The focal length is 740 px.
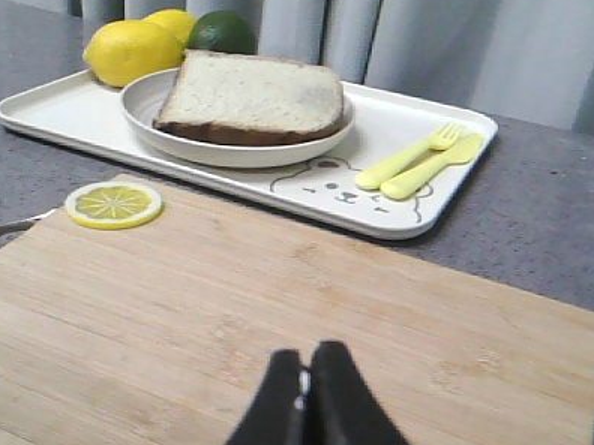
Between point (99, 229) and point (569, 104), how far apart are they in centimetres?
48.8

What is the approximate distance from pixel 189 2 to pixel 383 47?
23.7cm

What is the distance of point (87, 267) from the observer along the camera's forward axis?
40.5 centimetres

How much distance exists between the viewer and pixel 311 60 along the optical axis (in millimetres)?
807

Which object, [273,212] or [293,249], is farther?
[273,212]

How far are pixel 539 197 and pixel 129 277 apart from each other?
33.2 cm

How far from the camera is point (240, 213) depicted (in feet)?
1.557

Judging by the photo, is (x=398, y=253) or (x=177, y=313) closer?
(x=177, y=313)

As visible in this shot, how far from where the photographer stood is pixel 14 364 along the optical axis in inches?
13.12

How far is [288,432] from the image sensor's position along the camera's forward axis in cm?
8.7

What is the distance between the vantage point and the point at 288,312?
385mm

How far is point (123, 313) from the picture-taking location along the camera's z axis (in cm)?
37.2

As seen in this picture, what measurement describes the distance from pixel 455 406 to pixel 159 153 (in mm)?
335

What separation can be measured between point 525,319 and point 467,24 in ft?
1.502

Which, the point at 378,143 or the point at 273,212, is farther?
the point at 378,143

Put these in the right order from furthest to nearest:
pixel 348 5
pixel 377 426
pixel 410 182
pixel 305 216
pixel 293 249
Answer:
pixel 348 5, pixel 410 182, pixel 305 216, pixel 293 249, pixel 377 426

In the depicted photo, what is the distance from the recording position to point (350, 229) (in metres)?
0.500

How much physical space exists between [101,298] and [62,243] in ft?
0.201

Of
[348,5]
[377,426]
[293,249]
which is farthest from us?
[348,5]

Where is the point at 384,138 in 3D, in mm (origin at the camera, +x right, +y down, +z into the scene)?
(77, -74, 647)

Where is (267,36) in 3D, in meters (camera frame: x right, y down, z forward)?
(-0.033, -0.209, 0.825)

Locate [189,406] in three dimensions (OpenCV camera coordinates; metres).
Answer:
(-0.046, 0.079, 0.319)

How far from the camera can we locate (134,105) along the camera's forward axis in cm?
61.5
